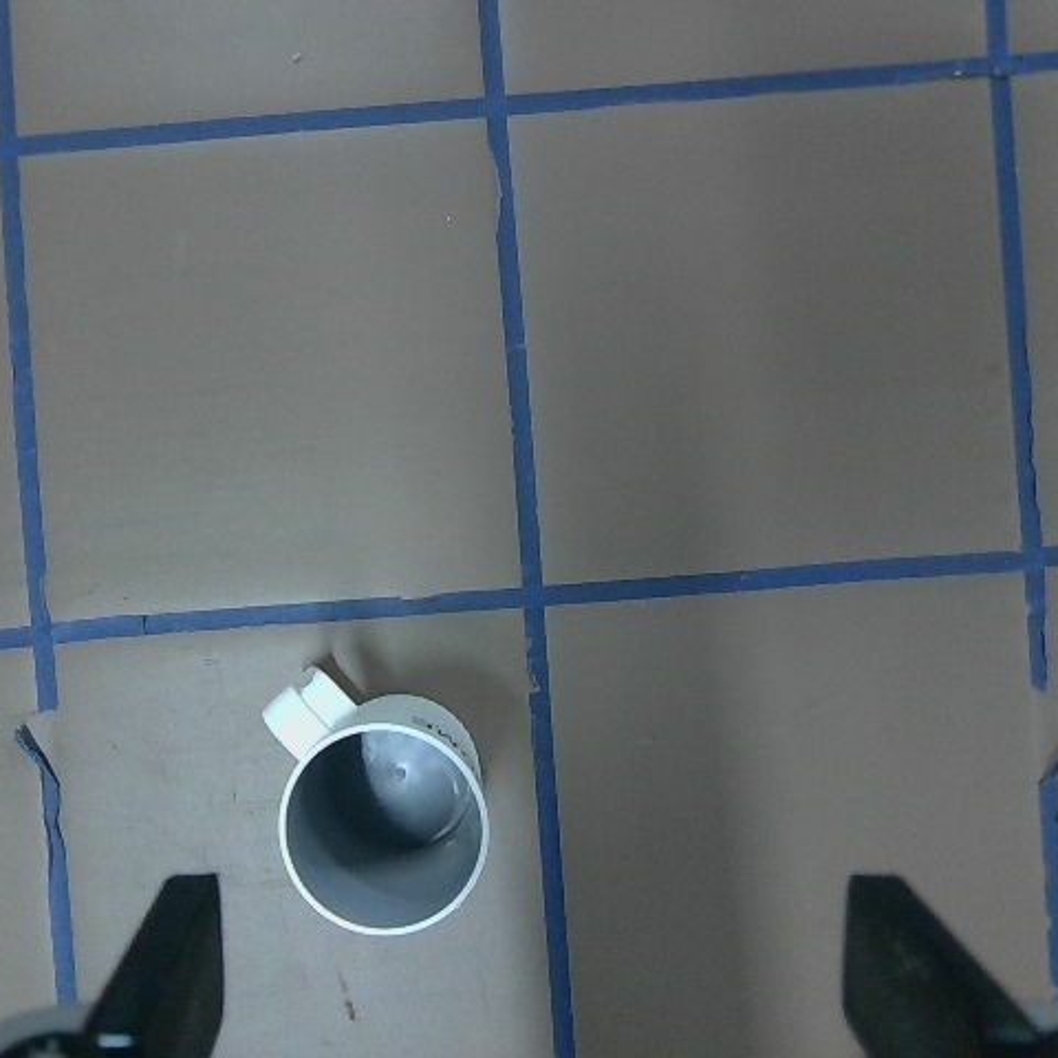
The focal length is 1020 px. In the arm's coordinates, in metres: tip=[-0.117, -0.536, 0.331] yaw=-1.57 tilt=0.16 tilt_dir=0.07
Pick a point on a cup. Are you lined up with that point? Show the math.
Cup: pixel (384, 816)
Spot straight below the gripper: (487, 684)
Gap right in the image ≈ -0.051 m
Gap up in the image ≈ -0.063 m
Image right, in the arm's axes = (cos(yaw), sin(yaw)) = (cos(-1.57), sin(-1.57)) = (0.001, -1.000)
Image up, in the arm's axes = (-sin(yaw), cos(yaw)) = (1.000, 0.001)
Move = gap right × image right + gap up × image up = -0.051 × (0.001, -1.000) + (-0.063) × (1.000, 0.001) = (-0.063, 0.051) m
Target = tip + move = (-0.117, -0.536) + (-0.063, 0.051) = (-0.180, -0.485) m
Distance to move = √((-0.063)² + 0.051²) = 0.081 m
Lined up (within 0.02 m)? 0.081 ≥ 0.02, so no
